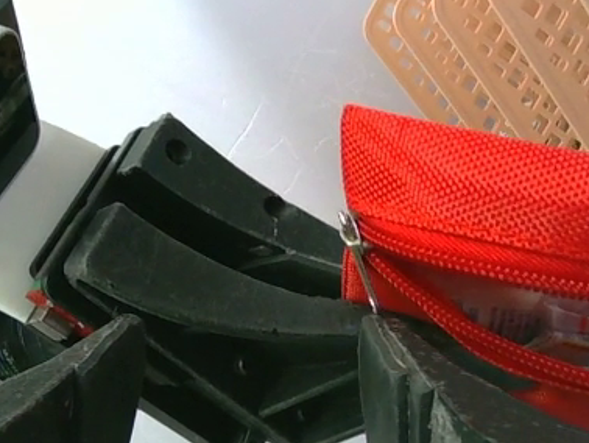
<question>Point (155, 398) — depth?</question>
<answer>Approximately 17.8 centimetres</answer>
<question>Point (566, 290) — depth?</question>
<answer>Approximately 11.7 centimetres</answer>
<question>Point (382, 325) — depth?</question>
<answer>Approximately 13.1 centimetres</answer>
<question>Point (507, 108) — depth?</question>
<answer>Approximately 53.5 centimetres</answer>
<question>Point (321, 75) — depth?</question>
<answer>Approximately 71.2 centimetres</answer>
<question>Point (331, 175) — depth?</question>
<answer>Approximately 73.5 centimetres</answer>
<question>Camera-to-point (165, 364) range?</question>
<answer>Approximately 16.8 centimetres</answer>
